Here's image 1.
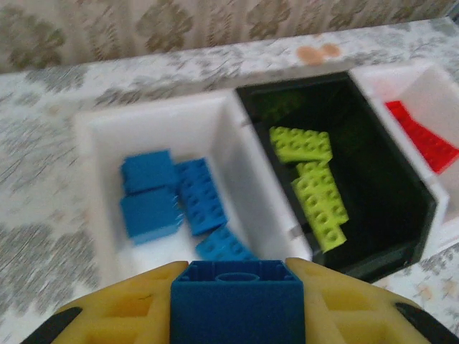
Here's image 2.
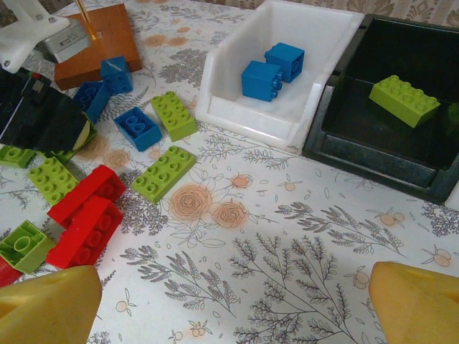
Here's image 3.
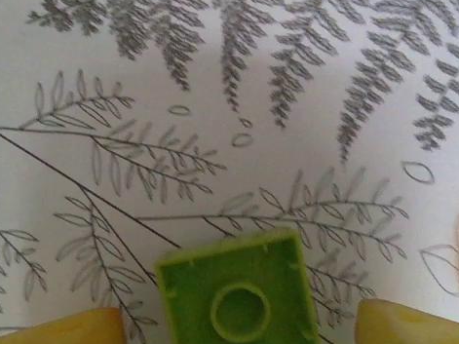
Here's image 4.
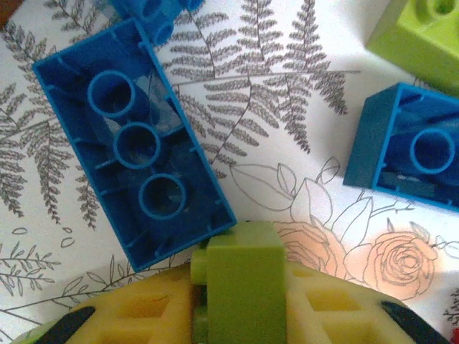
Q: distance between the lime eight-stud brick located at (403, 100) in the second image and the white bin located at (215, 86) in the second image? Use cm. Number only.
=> 20.4
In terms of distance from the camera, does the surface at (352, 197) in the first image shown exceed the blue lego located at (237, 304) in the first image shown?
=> yes
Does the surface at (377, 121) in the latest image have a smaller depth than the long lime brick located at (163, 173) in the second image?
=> yes
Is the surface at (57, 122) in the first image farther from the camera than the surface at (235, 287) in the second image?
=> yes
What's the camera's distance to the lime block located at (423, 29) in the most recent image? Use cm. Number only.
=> 8.2
